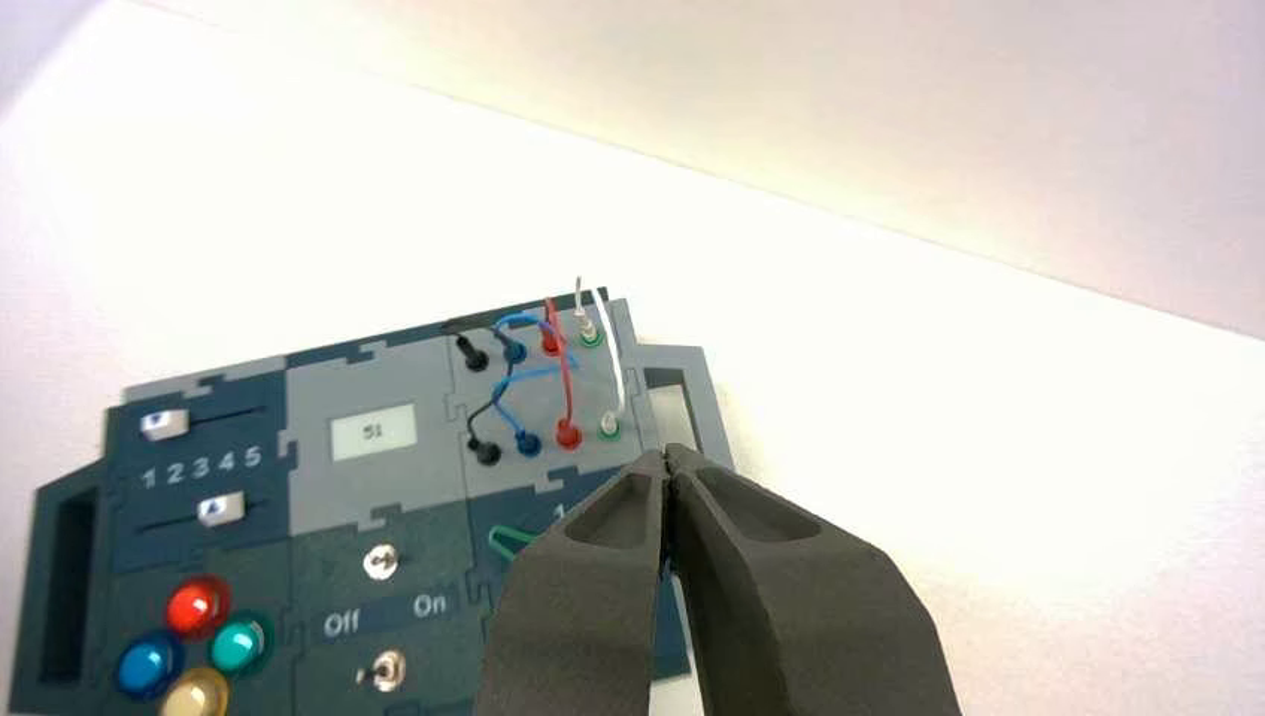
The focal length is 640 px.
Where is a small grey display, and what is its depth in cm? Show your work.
Location: (373, 434)
Endpoints: (331, 441), (416, 423)
Apparent span = √((416 − 331)² + (441 − 423)²) = 87 px
Physical span ≈ 5.0 cm
Distance = focal length × physical span ÷ apparent span = 640 × 5.0 ÷ 87 = 36.8 cm
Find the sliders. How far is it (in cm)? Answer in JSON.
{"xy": [221, 510], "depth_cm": 33.8}
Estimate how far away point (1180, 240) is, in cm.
39.3
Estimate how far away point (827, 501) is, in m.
0.418
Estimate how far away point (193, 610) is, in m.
0.326
